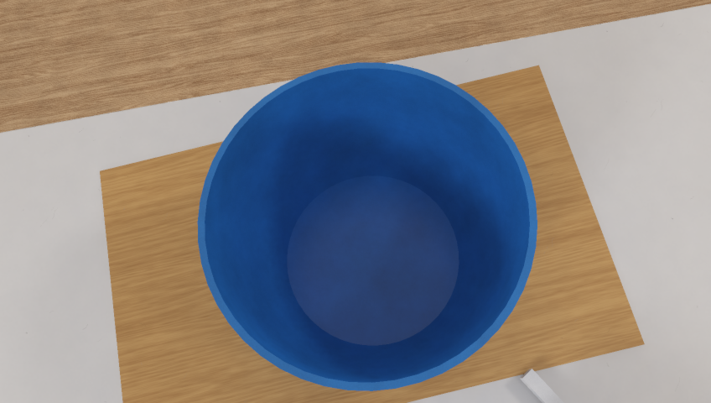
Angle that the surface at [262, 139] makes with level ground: 88 deg
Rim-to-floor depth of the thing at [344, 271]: 15.0 cm
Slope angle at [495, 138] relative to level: 90 deg
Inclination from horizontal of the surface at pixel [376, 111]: 83 deg
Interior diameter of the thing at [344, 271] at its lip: 21.8 cm
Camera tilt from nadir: 17 deg
